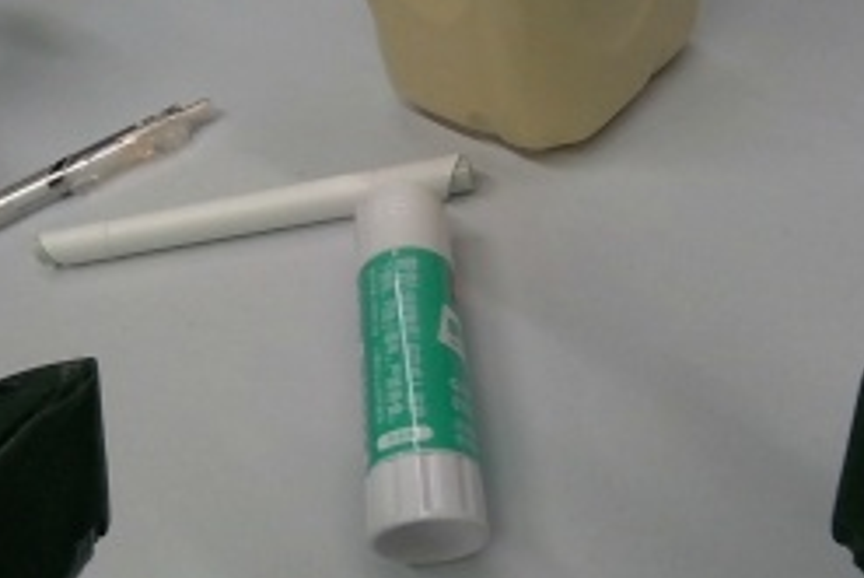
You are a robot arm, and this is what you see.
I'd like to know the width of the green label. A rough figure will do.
22 mm

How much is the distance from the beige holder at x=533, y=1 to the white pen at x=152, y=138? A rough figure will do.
156 mm

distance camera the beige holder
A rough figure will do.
184 mm

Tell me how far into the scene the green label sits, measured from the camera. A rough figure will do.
160 mm

